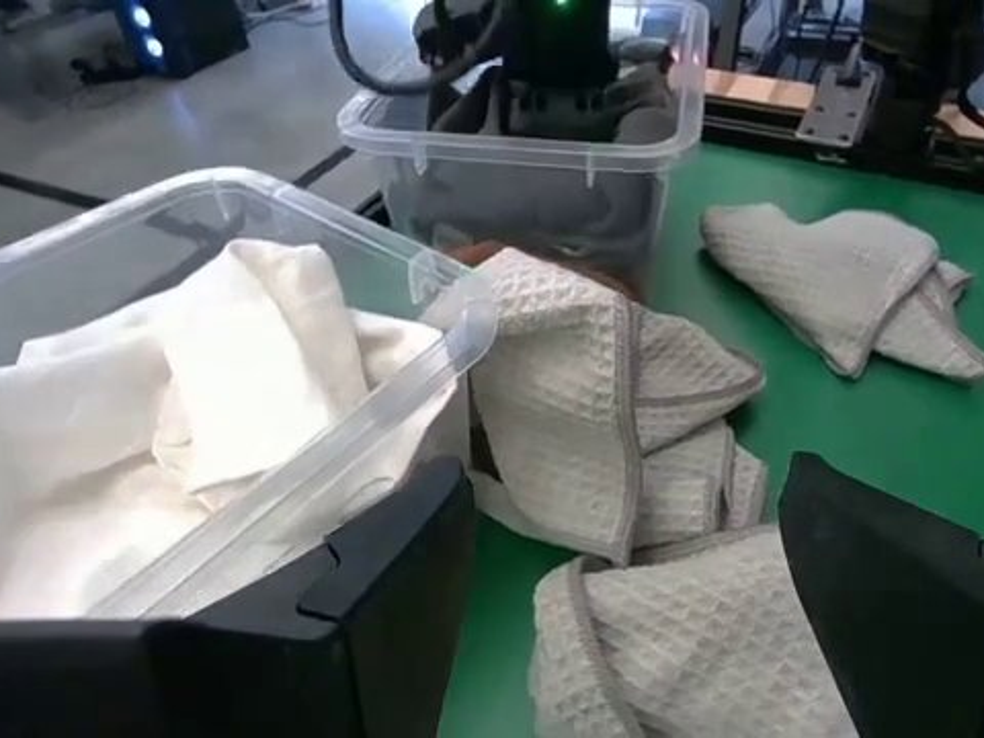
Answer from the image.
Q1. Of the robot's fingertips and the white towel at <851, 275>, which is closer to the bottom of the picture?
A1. The robot's fingertips are closer to the bottom edge than the white towel at <851, 275>.

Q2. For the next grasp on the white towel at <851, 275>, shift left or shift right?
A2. I'm going with right.

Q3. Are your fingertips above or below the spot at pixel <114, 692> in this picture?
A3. In the picture, the fingertips are above the spot at pixel <114, 692>.

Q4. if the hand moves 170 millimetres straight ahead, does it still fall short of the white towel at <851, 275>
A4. Yep.

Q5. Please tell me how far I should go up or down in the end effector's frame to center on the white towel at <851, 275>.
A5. Go 32 millimetres down.

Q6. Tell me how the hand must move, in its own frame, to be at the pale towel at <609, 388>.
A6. Move the gripper 6 millimetres right, 32 millimetres down and 129 millimetres forward.

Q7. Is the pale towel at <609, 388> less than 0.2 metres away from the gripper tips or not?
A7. Yep.

